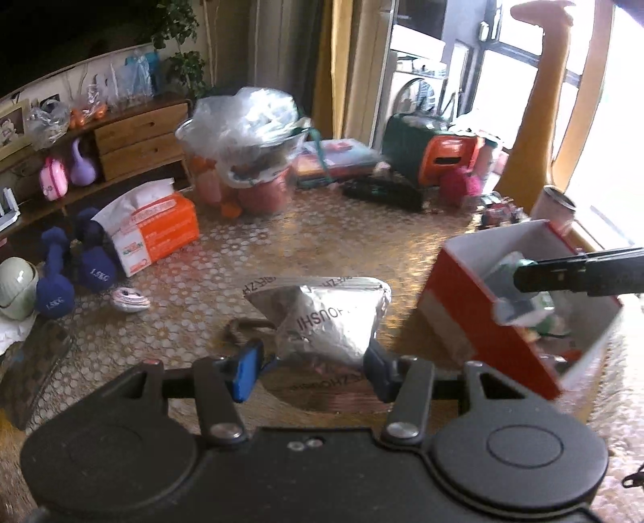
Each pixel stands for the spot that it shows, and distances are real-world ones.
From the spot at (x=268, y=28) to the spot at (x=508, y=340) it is 1688 millimeters.
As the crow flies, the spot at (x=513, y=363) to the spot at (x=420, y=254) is 255 millimeters.
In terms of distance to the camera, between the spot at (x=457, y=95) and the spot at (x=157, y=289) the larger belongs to the spot at (x=457, y=95).
